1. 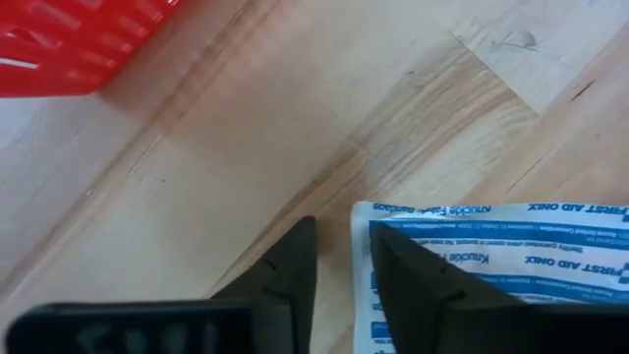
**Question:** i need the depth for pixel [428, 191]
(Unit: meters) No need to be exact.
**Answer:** 0.11

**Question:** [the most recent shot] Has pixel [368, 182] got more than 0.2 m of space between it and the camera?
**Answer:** nope

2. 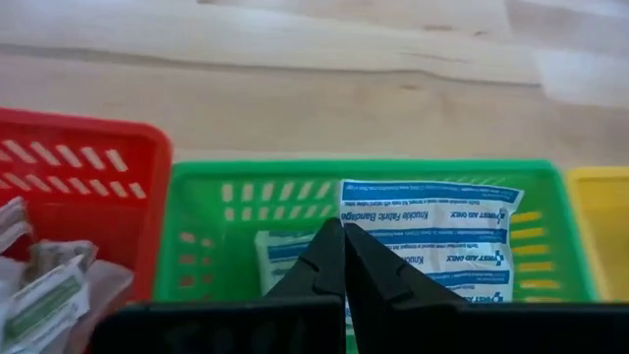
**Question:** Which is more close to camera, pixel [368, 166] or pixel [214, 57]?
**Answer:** pixel [368, 166]

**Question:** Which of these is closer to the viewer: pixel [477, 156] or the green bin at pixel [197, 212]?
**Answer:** green bin at pixel [197, 212]

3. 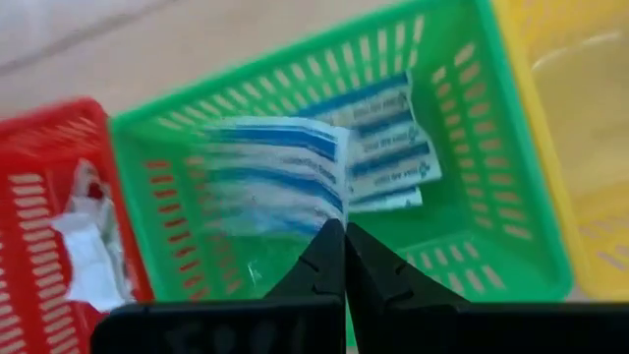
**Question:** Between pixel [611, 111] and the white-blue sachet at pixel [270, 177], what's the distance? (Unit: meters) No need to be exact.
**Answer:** 0.16

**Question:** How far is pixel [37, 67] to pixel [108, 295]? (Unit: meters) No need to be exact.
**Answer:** 0.15

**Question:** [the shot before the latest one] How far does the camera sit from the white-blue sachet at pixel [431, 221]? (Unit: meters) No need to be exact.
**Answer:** 0.12

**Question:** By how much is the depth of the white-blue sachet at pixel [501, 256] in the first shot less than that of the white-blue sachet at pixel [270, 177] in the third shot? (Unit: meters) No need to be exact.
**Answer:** 0.06

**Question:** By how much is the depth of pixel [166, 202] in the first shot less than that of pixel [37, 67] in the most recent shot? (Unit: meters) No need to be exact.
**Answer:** 0.09

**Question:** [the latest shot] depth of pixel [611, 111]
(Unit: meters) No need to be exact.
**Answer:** 0.15

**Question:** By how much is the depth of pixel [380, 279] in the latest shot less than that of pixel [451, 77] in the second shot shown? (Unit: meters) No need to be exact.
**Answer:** 0.14

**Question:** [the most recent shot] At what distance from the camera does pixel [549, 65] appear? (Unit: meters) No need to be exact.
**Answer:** 0.15

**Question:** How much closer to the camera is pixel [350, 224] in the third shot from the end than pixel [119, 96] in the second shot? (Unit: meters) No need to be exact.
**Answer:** 0.04

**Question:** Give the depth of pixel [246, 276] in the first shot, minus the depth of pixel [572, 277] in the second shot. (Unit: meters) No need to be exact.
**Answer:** -0.05

